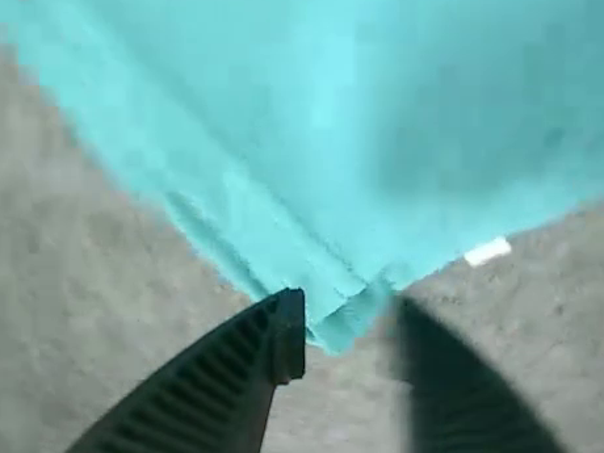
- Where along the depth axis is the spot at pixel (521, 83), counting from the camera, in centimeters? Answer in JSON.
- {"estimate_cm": 16.1}
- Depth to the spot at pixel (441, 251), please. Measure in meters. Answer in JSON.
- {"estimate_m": 0.185}
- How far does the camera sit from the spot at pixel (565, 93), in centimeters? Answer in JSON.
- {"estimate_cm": 16.1}
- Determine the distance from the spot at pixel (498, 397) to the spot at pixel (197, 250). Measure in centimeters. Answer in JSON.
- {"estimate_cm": 11.8}
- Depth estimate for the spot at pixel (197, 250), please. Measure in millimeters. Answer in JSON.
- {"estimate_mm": 193}
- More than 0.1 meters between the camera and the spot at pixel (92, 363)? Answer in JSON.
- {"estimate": true}
